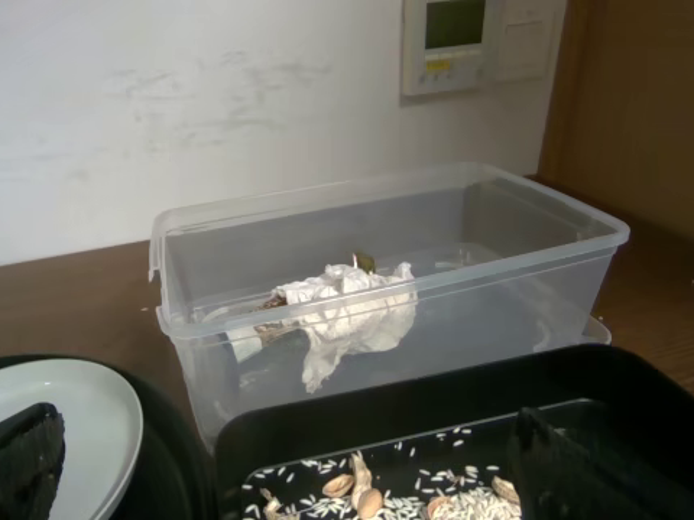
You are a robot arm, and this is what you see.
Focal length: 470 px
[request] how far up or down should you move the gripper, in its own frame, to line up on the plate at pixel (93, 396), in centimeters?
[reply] down by 16.8
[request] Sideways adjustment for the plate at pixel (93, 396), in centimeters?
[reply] left by 14.4
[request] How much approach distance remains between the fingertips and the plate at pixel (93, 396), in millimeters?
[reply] 203
